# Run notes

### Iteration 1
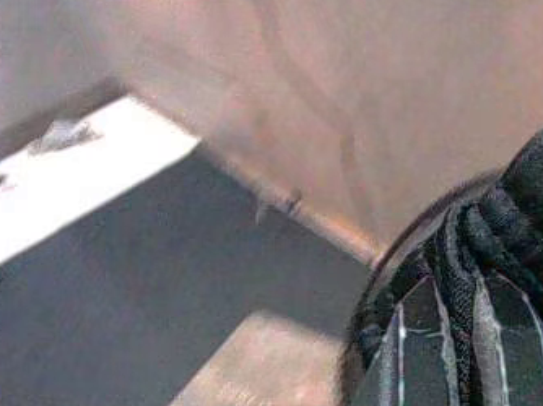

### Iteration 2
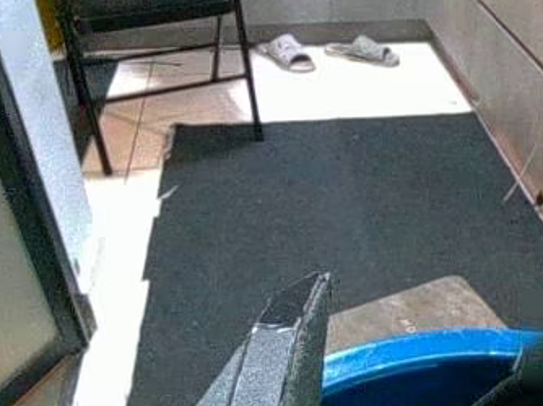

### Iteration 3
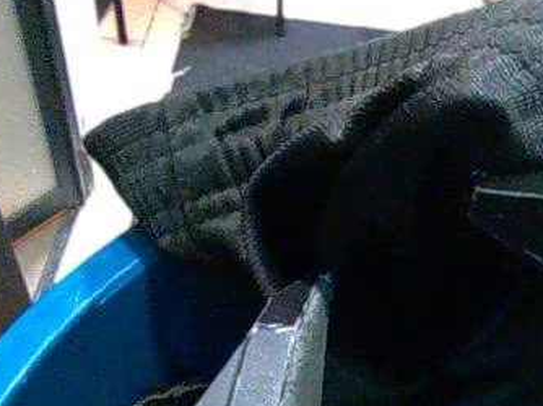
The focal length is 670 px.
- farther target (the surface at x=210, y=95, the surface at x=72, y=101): The surface at x=72, y=101
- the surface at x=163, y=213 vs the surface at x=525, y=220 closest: The surface at x=525, y=220
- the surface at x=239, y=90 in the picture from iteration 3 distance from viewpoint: 18.6 centimeters
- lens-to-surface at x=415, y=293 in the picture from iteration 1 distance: 9.5 centimeters
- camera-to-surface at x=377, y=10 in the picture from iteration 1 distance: 83.0 centimeters
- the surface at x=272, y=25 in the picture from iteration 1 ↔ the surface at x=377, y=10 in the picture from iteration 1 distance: 26.8 centimeters
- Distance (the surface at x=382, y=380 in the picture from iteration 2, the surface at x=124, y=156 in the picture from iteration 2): 142.5 centimeters
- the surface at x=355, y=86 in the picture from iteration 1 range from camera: 95.6 centimeters
